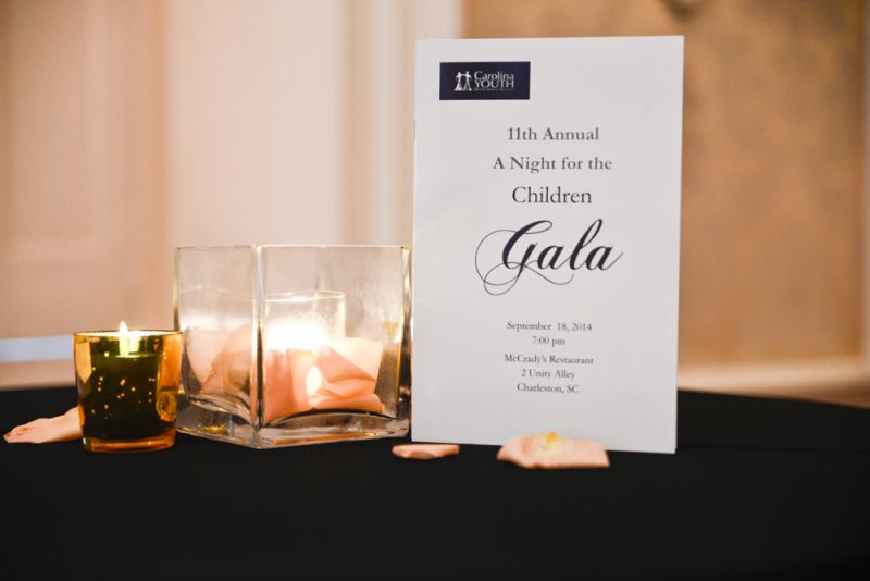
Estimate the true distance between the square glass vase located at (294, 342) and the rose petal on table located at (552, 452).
5.8 inches or so.

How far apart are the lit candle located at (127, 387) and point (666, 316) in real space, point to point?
My estimate is 11.1 inches.

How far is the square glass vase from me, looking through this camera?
The square glass vase sits about 25.0 inches away.

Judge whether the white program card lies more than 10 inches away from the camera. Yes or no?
Yes.

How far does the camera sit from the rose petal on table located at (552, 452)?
The camera is 23.7 inches from the rose petal on table located at (552, 452).

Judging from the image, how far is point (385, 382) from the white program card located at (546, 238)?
About 4.6 inches, straight-line.

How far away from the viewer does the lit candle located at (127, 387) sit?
Depth: 23.8 inches.

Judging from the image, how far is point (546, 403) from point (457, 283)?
Close to 3.2 inches.

